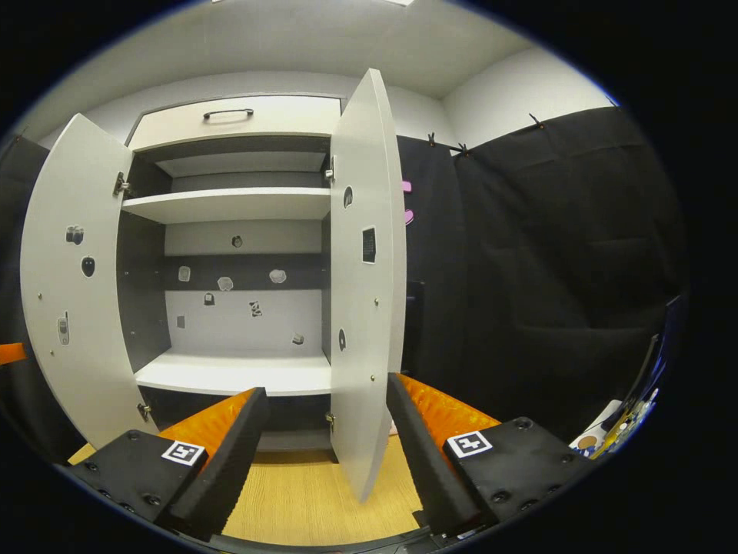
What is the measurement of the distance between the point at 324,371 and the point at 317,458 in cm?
9.6

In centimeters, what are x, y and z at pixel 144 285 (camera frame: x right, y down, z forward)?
(-16.1, 0.6, 12.2)

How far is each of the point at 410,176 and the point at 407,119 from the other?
0.37m

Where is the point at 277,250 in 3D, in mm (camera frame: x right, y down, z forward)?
(-77, -26, 196)

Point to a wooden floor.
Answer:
(290, 500)

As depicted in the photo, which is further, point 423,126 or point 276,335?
point 423,126

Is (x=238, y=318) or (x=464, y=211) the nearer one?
(x=238, y=318)

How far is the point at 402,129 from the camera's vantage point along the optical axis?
501 millimetres

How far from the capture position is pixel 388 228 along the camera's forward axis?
0.07m

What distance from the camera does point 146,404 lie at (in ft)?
0.30

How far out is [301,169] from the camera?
186mm

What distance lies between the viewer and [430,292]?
0.32 meters

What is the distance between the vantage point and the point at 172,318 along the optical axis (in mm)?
158

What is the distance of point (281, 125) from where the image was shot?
0.377 feet

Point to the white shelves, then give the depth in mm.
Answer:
(228,204), 130 mm

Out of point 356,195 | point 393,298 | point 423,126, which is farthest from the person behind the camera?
point 423,126

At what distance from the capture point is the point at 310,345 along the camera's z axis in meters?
0.21

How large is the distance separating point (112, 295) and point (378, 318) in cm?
15.2

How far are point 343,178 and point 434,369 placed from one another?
327 millimetres
